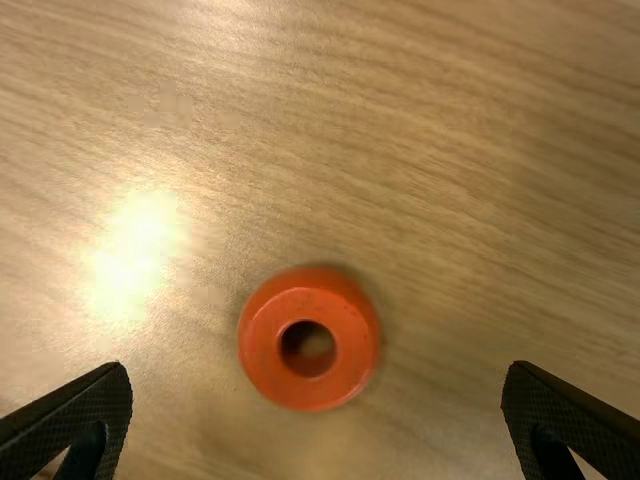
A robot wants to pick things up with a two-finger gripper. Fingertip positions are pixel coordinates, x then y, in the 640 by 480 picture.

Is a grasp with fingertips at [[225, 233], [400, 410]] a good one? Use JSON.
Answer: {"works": true}

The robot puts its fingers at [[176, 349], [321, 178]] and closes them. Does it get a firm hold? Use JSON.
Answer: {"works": false, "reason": "slips"}

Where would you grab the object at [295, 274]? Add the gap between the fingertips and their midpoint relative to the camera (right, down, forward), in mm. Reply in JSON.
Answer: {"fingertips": [[210, 315], [410, 339]], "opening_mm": 65, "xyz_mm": [-1, 28, 125]}

